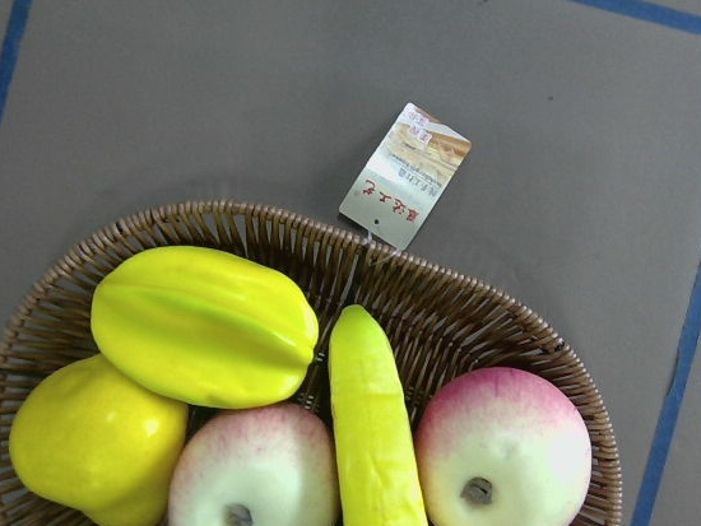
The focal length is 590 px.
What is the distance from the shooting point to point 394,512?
0.763 ft

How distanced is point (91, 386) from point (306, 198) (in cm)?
14.2

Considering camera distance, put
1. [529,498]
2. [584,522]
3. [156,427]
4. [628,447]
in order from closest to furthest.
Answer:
[529,498] → [156,427] → [584,522] → [628,447]

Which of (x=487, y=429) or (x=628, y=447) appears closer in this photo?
(x=487, y=429)

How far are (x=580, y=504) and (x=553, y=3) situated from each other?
25.9cm

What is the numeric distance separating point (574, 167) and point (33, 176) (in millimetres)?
296

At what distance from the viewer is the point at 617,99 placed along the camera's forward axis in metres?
0.323

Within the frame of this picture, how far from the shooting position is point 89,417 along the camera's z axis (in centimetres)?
25.3

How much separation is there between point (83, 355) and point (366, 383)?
5.96 inches

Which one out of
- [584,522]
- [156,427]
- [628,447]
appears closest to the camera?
[156,427]

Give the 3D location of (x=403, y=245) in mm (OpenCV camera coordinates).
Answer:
(29, -10, 317)

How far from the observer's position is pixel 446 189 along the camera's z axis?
32.3cm

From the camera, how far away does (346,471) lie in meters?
0.245

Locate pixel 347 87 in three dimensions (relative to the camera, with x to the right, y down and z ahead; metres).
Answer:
(-0.002, -0.096, 0.325)

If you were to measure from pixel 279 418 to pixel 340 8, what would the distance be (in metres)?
0.220

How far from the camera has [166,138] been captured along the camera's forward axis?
0.327 meters

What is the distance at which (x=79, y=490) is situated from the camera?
25.2 centimetres

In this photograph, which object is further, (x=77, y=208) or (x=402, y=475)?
(x=77, y=208)

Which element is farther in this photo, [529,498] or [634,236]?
[634,236]

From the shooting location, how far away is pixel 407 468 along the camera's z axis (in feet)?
0.792

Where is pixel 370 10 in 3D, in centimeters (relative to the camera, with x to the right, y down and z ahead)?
(1.1, -13.8, 32.5)

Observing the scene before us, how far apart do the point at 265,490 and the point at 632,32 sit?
0.996 feet

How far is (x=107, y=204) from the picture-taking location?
327mm
